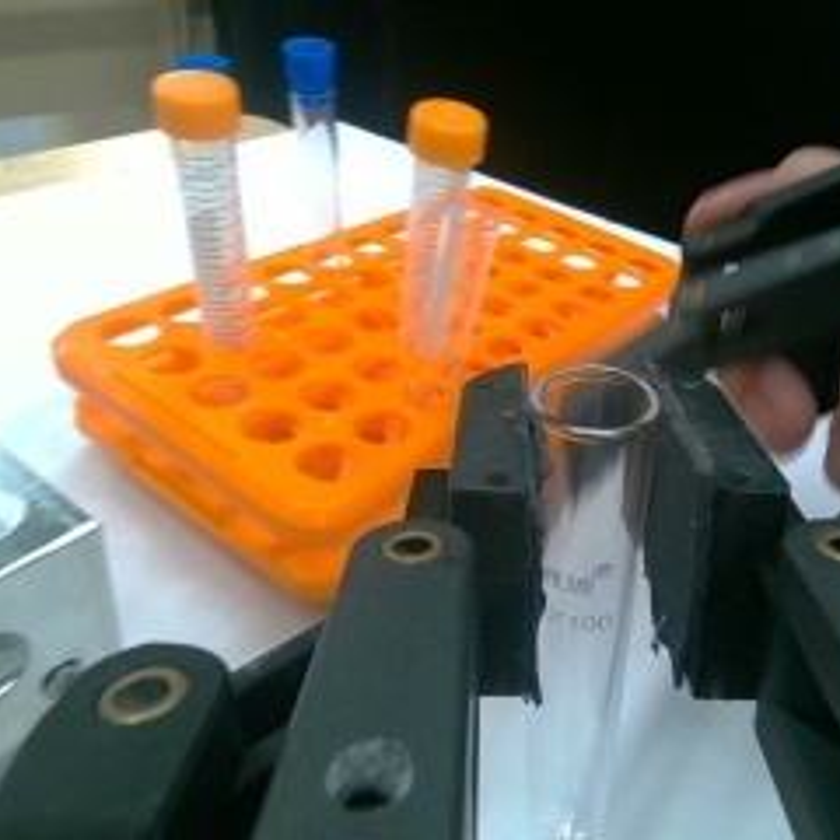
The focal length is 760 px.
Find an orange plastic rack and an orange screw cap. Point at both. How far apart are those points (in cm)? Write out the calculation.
Orange plastic rack: at (274, 432), depth ≈ 22.5 cm
Orange screw cap: at (449, 124), depth ≈ 20.8 cm
Gap in the image plane ≈ 10.0 cm
Depth gap = 22.5 - 20.8 = 1.7 cm
Distance = √(gap in the image plane² + depth gap²) = √(10.0² + 1.7²) = 10.1 cm
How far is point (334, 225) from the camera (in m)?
0.294
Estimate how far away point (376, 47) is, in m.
1.330
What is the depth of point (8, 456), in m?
0.159
